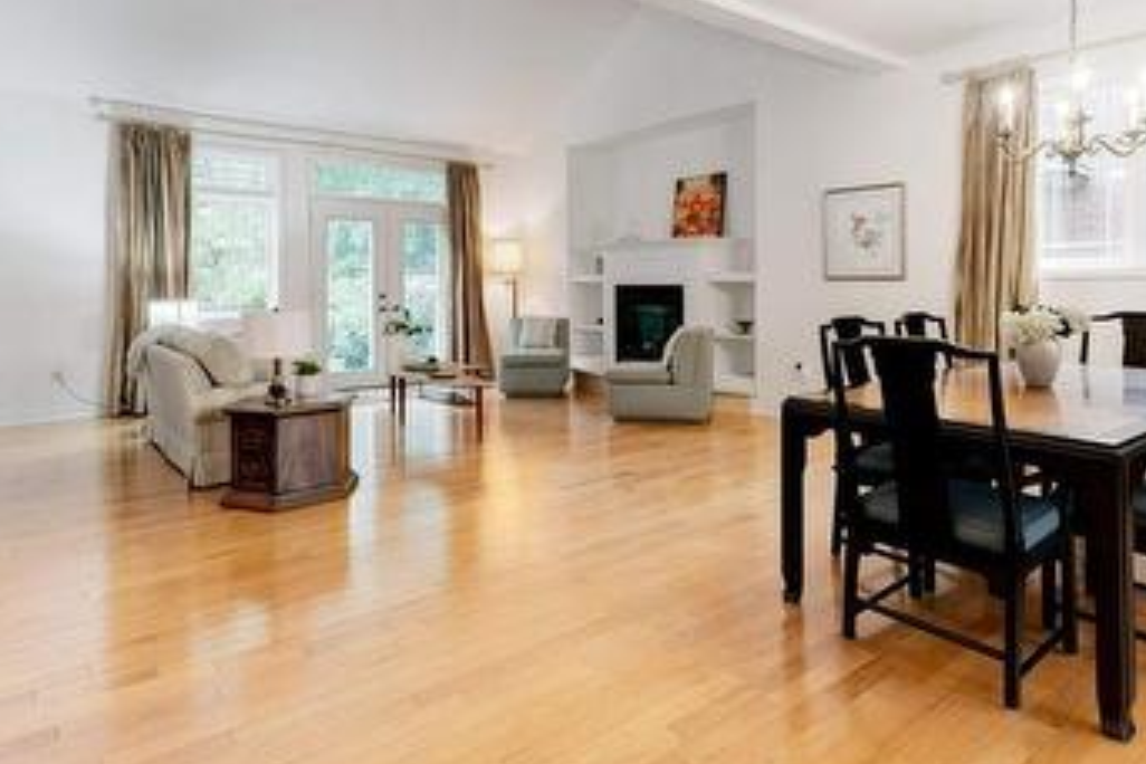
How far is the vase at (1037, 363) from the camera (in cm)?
289.5
